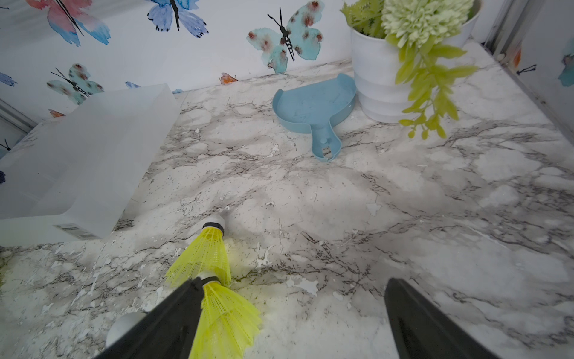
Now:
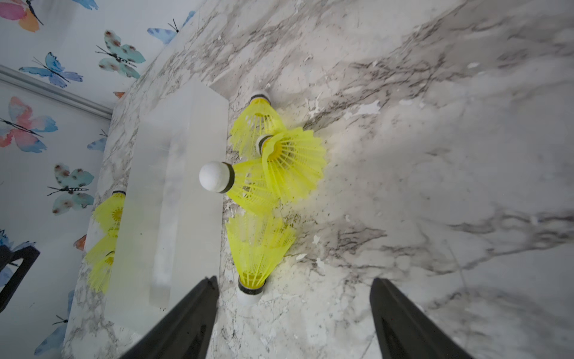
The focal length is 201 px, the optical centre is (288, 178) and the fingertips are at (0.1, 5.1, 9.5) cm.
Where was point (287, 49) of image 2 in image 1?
[254, 183]
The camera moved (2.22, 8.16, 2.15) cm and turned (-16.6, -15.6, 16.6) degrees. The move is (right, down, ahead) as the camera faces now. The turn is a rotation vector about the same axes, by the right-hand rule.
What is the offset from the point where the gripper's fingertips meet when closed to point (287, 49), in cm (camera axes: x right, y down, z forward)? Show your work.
Same point in image 1: (254, 183)
Lens distortion: small, but non-square pixels can throw off triangulation
Depth ≈ 25.7 cm
Right of the camera ≈ -0.2 cm
Down from the camera ≈ -15.4 cm
From the fingertips = (right, down, depth) - fingertips = (-0.2, -15.4, 25.7) - (0.1, 5.1, 9.5) = (-0.3, -20.5, 16.2) cm
Would the fingertips close on that exact spot? no
